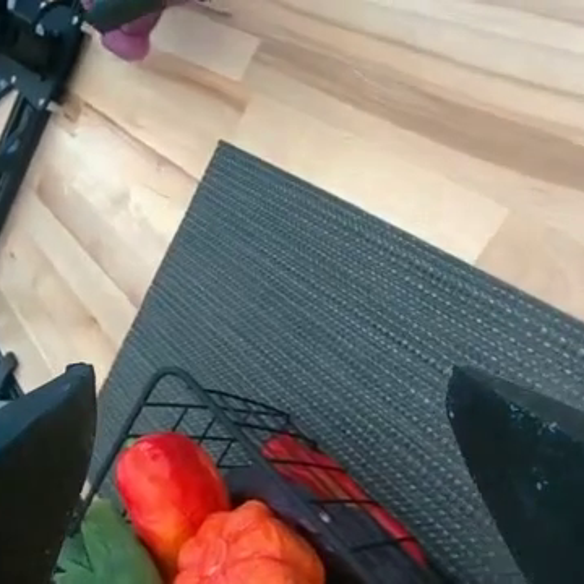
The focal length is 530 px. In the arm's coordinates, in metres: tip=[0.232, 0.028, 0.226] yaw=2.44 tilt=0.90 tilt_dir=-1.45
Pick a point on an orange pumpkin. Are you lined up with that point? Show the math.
Orange pumpkin: at (244, 549)
Going straight down, the gripper lands at: (552, 396)
Offset right in the picture ≈ -0.119 m
Offset up in the picture ≈ -0.076 m
Picture right, in the arm's axes = (cos(yaw), sin(yaw)) = (cos(2.44), sin(2.44)) = (-0.764, 0.645)
Picture up, in the arm's axes = (-sin(yaw), cos(yaw)) = (-0.645, -0.764)
Move = offset right * picture right + offset up * picture up = -0.119 * (-0.764, 0.645) + (-0.076) * (-0.645, -0.764) = (0.140, -0.019) m
Goal = tip + move = (0.232, 0.028) + (0.140, -0.019) = (0.372, 0.009) m
Length of the move = sqrt(0.140^2 + (-0.019)^2) = 0.141 m
Lined up (within 0.02 m)? 0.141 >= 0.02, so no
